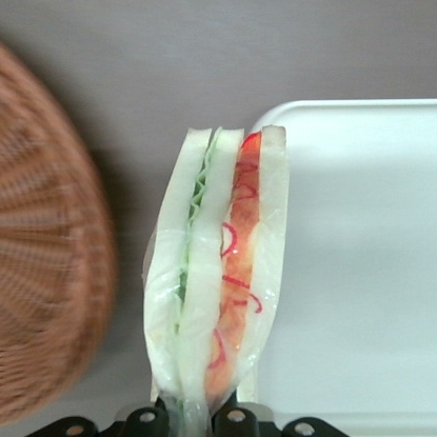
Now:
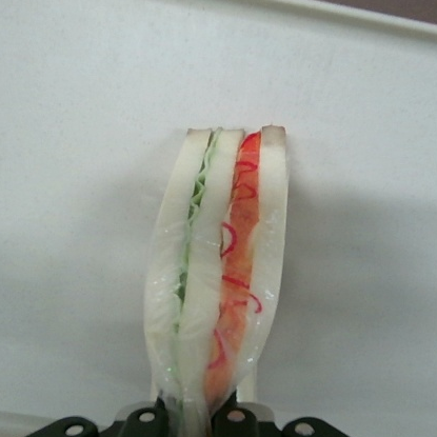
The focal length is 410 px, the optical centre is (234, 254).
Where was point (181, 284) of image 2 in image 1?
moved
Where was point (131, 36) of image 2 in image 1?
out of view
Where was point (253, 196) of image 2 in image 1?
moved
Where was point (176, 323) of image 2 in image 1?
moved
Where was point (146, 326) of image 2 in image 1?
moved
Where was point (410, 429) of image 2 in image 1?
out of view
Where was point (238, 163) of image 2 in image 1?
moved
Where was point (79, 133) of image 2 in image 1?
[419, 208]
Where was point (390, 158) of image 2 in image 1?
out of view
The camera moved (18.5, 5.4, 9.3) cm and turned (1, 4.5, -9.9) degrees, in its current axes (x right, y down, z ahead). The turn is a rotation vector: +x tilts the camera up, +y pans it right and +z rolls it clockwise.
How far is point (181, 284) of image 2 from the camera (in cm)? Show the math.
In image 1: it moved, so can't triangulate
Estimated depth ≈ 13.1 cm
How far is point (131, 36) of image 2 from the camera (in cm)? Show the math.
In image 1: out of view, so can't triangulate
Estimated depth ≈ 18.6 cm
